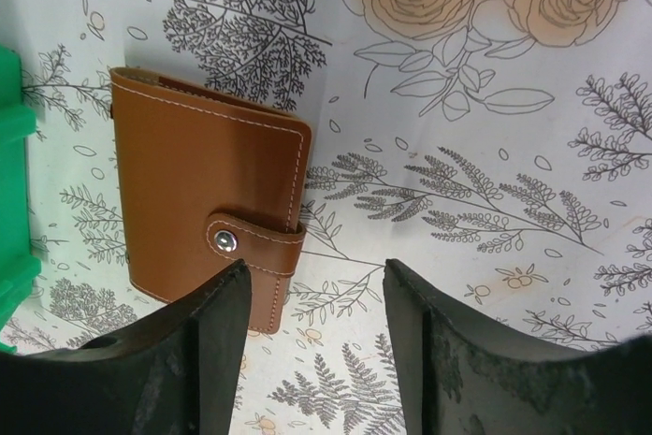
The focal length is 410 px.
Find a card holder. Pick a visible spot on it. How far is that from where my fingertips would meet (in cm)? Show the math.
Where the fingertips would meet: pixel (316, 265), depth ≈ 14.9 cm
Card holder: pixel (214, 150), depth ≈ 14.4 cm
Ahead = object depth - fingertip depth = 14.4 - 14.9 = -0.5 cm
Right of the fingertips ≈ -3.6 cm
Down from the fingertips ≈ -4.1 cm
Distance = √(ahead² + right² + down²) = √((-0.5)² + (-3.6)² + (-4.1)²) = 5.5 cm
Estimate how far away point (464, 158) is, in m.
0.141
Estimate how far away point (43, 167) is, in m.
0.191
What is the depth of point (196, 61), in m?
0.147
